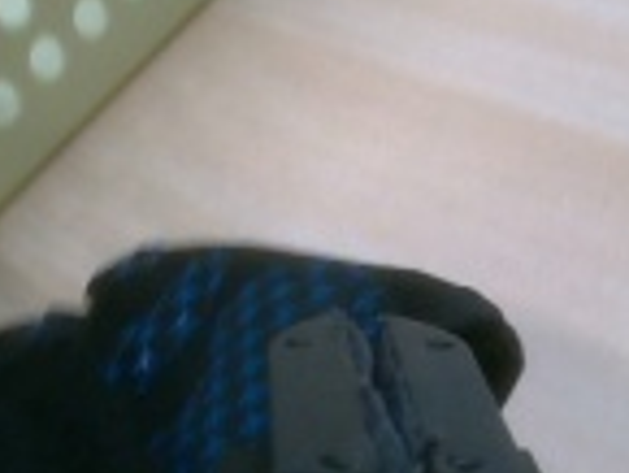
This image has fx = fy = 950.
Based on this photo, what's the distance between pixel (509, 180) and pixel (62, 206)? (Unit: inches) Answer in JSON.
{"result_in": 4.1}

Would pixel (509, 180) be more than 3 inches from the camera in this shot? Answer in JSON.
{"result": true}

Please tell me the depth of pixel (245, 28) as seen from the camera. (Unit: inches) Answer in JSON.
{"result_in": 9.6}

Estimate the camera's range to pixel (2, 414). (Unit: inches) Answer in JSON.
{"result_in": 5.9}

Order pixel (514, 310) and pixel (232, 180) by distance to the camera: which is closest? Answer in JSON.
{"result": "pixel (514, 310)"}

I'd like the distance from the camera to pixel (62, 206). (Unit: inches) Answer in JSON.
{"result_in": 8.8}

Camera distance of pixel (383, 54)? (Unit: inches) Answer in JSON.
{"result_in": 8.8}

